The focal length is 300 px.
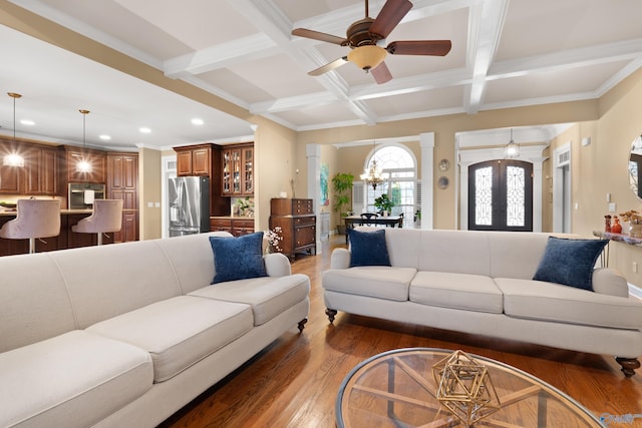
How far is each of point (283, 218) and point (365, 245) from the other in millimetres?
2701

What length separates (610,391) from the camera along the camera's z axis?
5.71 ft

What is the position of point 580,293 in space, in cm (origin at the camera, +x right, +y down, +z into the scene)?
(179, 55, 204)

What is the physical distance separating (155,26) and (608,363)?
15.0 ft

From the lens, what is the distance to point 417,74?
3945mm

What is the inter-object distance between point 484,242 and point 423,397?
1963 millimetres

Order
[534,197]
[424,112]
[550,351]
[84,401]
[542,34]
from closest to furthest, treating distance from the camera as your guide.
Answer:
[84,401] < [550,351] < [542,34] < [424,112] < [534,197]

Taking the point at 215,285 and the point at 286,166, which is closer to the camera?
the point at 215,285

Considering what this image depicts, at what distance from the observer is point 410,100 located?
4.86m

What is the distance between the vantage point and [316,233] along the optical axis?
6469 millimetres

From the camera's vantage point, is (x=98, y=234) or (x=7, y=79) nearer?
(x=7, y=79)

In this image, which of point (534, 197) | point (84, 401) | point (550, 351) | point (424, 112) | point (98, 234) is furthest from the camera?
point (534, 197)

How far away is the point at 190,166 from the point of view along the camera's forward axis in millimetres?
6383

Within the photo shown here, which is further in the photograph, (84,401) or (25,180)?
(25,180)

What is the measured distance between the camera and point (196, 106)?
14.3 ft

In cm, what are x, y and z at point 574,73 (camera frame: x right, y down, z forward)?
(329, -183, 386)

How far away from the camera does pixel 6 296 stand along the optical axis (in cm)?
142

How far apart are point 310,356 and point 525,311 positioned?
60.6 inches

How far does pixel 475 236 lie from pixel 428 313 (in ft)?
3.25

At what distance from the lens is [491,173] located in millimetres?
7891

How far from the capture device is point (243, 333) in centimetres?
185

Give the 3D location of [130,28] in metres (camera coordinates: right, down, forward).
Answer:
(-1.81, -1.77, 2.83)

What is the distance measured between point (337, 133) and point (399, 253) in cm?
375
